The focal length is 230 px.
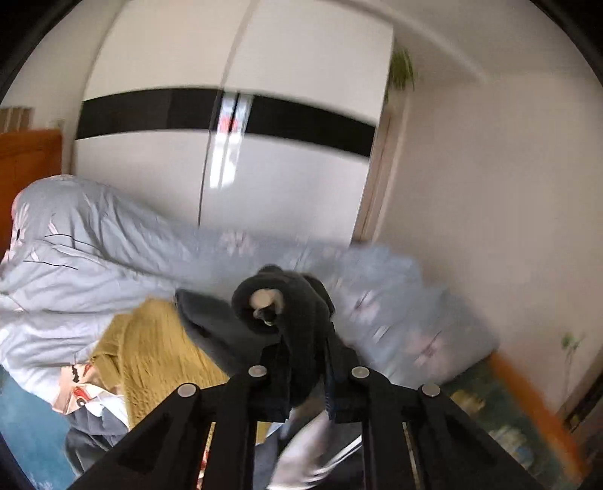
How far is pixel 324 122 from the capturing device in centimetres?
123.9

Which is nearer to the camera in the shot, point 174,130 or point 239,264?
point 239,264

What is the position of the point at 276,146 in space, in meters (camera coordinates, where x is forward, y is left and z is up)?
(1.241, 0.172, 0.711)

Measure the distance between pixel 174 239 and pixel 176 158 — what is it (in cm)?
68.4

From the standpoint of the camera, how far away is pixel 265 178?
4.304 feet

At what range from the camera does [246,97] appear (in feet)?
3.460

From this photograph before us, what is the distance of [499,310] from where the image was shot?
1201 mm

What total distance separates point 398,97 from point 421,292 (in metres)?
2.972

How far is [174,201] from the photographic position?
1.205m

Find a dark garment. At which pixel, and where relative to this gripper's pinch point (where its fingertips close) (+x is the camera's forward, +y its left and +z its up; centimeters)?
(297, 313), offset (-3.0, 0.3, 1.4)

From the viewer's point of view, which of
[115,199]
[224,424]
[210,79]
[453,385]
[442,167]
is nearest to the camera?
[224,424]

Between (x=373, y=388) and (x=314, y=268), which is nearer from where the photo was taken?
(x=373, y=388)

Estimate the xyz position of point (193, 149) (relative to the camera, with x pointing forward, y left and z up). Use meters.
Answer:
(1.112, 0.653, 0.674)

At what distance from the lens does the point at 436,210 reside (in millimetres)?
1980

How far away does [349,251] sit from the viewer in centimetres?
107.8

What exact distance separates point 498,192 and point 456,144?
0.734m

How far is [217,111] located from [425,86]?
266.8cm

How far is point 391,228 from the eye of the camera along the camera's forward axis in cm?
266.1
